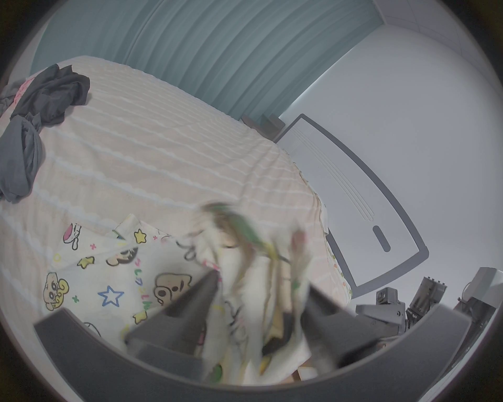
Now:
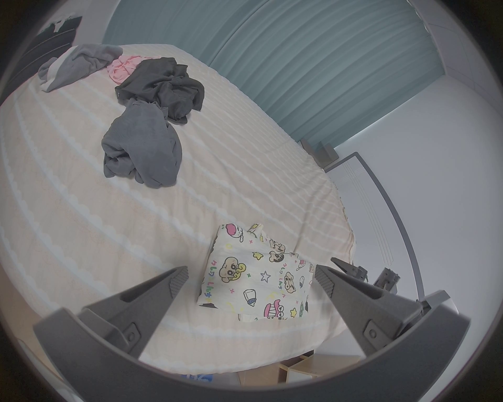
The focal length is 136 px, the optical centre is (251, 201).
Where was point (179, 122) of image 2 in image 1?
[54, 123]
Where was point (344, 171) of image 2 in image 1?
[294, 135]
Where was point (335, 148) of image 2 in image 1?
[280, 117]
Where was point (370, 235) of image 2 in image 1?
[339, 194]
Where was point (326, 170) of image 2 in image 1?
[275, 141]
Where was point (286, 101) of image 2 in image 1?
[215, 79]
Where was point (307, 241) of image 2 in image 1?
[250, 222]
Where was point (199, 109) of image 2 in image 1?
[84, 103]
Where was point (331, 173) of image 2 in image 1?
[281, 142]
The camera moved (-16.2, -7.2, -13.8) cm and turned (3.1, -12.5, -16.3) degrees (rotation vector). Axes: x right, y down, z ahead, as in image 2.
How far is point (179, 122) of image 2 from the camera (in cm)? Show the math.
In image 1: (54, 123)
Lens distortion: too large to triangulate
Estimated depth ≈ 33.1 cm
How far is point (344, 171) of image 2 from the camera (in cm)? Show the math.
In image 1: (294, 135)
Lens distortion: too large to triangulate
Estimated depth ≈ 121.4 cm
